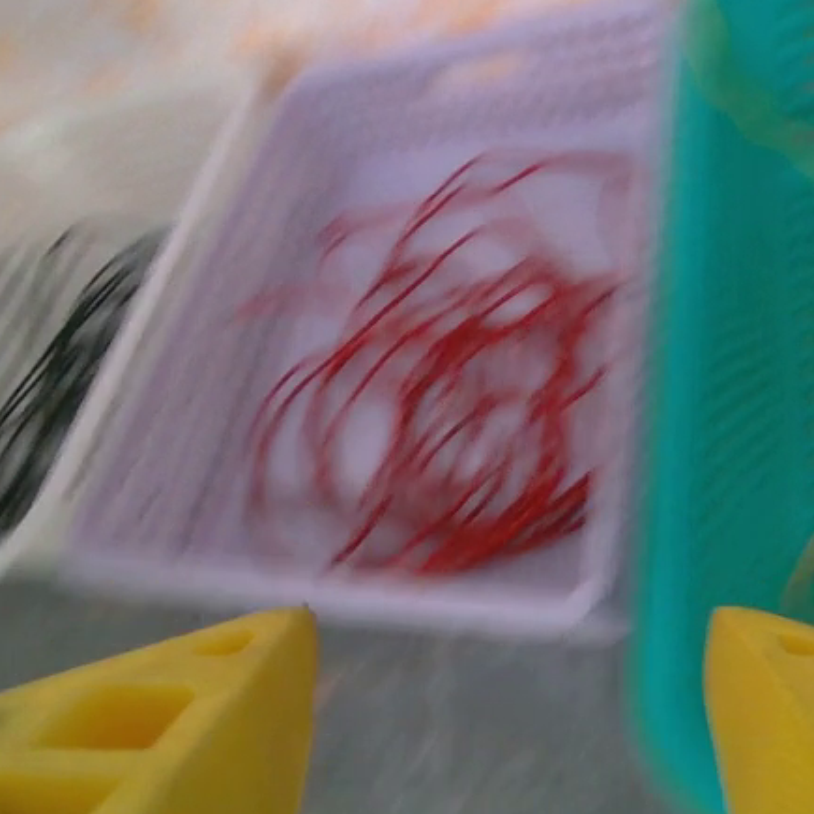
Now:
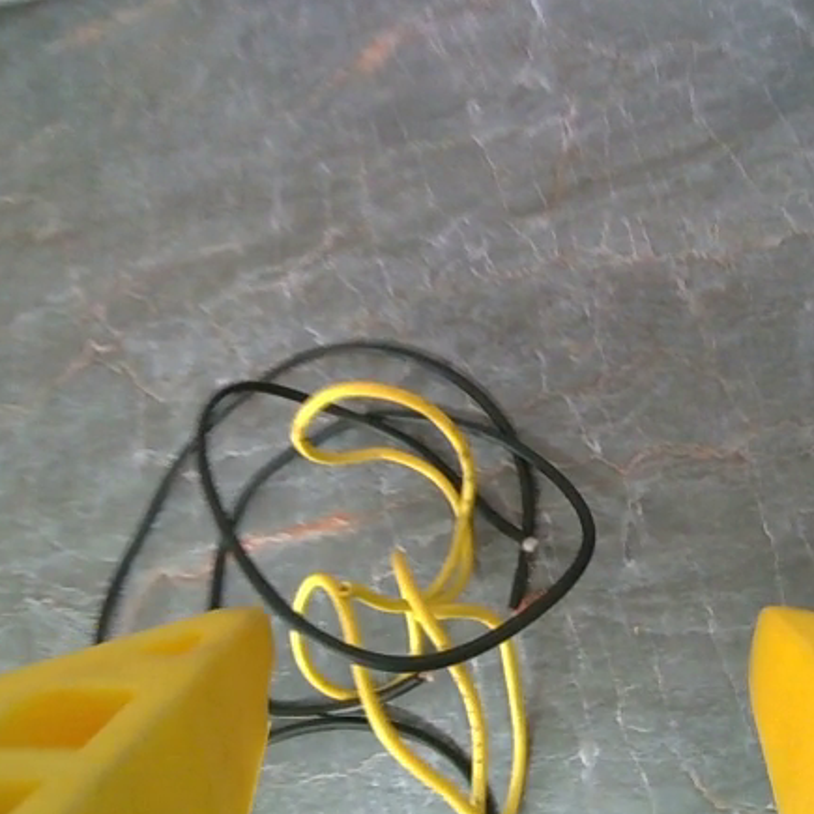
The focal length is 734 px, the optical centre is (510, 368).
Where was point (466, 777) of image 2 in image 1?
out of view
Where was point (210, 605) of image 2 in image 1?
on the gripper
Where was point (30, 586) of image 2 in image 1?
out of view
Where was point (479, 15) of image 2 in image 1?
[396, 684]
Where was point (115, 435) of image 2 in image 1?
out of view
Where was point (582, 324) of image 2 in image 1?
out of view
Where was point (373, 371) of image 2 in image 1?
out of view
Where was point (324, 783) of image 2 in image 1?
out of view
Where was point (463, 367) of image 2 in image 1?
out of view
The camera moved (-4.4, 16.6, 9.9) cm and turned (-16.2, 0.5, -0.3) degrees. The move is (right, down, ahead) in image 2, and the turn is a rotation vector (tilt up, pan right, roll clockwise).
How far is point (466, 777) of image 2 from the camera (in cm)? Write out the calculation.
Same point in image 1: out of view, so can't triangulate
Depth ≈ 18.2 cm
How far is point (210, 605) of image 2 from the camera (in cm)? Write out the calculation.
Same point in image 1: it moves with the camera, so can't triangulate
Depth ≈ 21.9 cm
